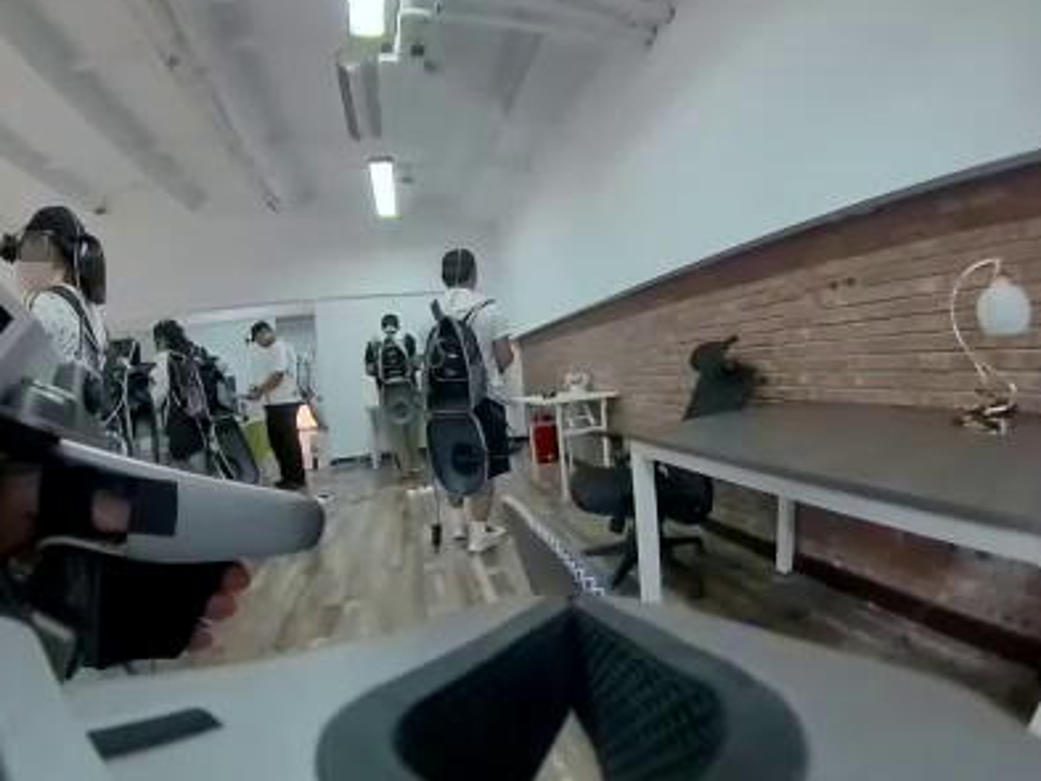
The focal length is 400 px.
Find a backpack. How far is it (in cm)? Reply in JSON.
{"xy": [456, 379], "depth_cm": 190.3}
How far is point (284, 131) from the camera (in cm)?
268.3
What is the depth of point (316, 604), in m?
1.495
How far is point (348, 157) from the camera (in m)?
3.296
